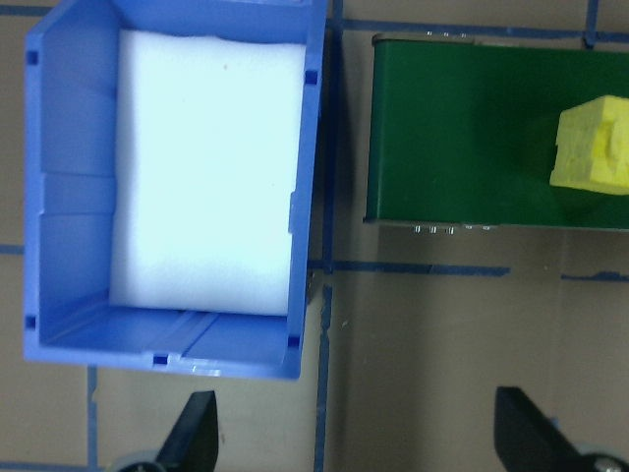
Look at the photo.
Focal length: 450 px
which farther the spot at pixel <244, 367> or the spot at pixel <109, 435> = the spot at pixel <109, 435>
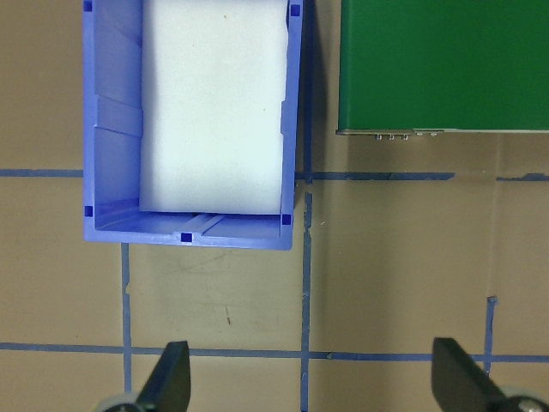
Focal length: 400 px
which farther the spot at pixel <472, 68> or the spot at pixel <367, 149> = the spot at pixel <367, 149>
